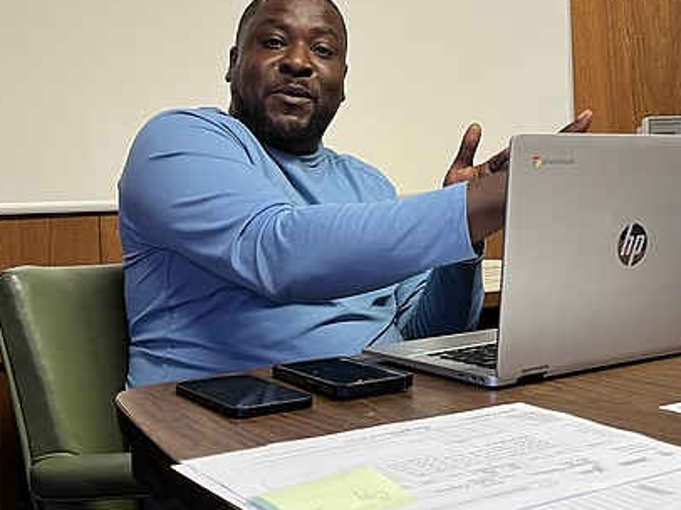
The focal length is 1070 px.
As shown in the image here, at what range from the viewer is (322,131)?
1.80m

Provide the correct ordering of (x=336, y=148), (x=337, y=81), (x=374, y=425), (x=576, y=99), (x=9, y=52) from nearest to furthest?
(x=374, y=425)
(x=337, y=81)
(x=9, y=52)
(x=336, y=148)
(x=576, y=99)

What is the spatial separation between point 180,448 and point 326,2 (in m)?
1.03

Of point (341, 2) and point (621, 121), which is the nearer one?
point (341, 2)

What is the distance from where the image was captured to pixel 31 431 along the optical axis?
55.1 inches

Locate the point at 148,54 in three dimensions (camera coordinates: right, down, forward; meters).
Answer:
(-0.41, -0.44, 2.38)

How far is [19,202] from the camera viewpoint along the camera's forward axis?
2.24 metres

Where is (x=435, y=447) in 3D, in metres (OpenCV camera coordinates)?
(0.08, 0.15, 0.86)

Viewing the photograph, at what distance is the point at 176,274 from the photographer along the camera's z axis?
1.50m

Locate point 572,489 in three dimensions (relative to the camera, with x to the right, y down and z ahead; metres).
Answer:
(0.16, 0.16, 0.72)

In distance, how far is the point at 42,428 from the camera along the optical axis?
1404mm

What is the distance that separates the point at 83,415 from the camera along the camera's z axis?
148cm

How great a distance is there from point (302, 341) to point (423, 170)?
1.37m

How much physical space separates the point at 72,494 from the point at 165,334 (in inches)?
11.5

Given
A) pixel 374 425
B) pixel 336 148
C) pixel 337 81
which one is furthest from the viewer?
pixel 336 148

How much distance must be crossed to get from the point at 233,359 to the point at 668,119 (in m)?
1.98

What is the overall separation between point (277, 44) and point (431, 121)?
111 cm

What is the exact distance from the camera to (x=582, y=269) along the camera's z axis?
113cm

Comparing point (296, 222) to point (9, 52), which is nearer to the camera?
point (296, 222)

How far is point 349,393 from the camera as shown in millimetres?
1068

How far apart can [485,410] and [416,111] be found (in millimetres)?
1846

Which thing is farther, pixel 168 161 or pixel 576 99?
pixel 576 99

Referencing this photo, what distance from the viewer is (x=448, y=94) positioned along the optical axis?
111 inches
